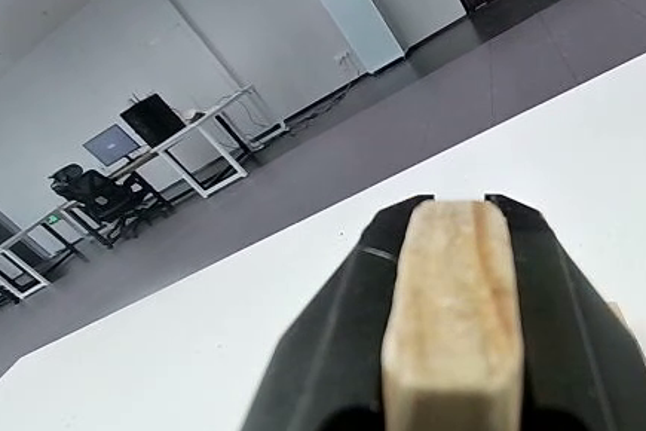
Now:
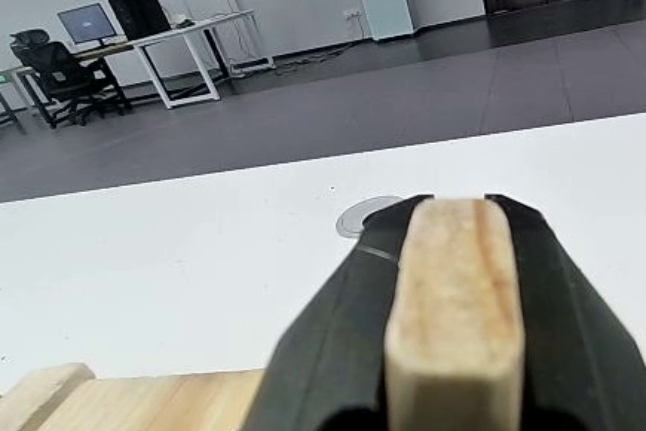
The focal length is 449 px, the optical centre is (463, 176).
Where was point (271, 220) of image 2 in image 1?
[292, 281]
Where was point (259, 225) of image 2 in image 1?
[282, 289]
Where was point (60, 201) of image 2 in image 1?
[113, 318]
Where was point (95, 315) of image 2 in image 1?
[155, 418]
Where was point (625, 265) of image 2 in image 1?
[624, 226]
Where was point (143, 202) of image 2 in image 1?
[182, 298]
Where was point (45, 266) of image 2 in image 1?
[108, 383]
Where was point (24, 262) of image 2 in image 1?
[91, 384]
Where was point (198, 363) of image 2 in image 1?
out of view
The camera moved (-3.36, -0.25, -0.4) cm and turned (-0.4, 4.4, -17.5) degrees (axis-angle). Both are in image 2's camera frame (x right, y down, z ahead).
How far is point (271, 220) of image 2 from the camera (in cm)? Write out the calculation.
Same point in image 1: (292, 281)
Lens distortion: small
Corrected for the turn = (292, 281) rotated by (0.4, -4.4, 17.5) degrees = (228, 218)
Shift in x = 228 - 271 = -43 px
Pixels from centre = 228 - 463 = -235 px
Depth = (focal length × move right - pixels from centre × move ahead) / shift = (449 × (-3.36) - (-235) × (-0.4)) / (-43) = (-1508.64 - 94) / (-43) = -1602.64 / (-43) = 37.3 cm
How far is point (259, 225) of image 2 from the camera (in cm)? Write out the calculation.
Same point in image 1: (282, 289)
Lens distortion: small
Corrected for the turn = (282, 289) rotated by (0.4, -4.4, 17.5) degrees = (215, 223)
Shift in x = 215 - 259 = -44 px
Pixels from centre = 215 - 463 = -248 px
Depth = (focal length × move right - pixels from centre × move ahead) / shift = (449 × (-3.36) - (-248) × (-0.4)) / (-44) = (-1508.64 - 99.2) / (-44) = -1607.84 / (-44) = 36.5 cm
